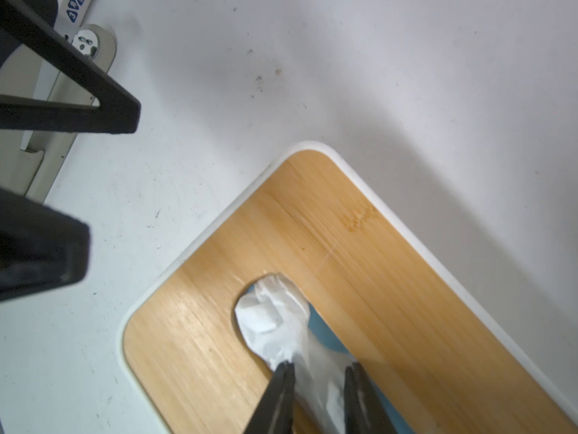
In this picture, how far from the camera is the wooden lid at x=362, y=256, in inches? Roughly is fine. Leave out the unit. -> 4
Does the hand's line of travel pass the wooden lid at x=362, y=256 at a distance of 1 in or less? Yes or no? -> No.
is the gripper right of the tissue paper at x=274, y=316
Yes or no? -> Yes.
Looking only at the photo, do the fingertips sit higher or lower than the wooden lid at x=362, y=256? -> Lower.
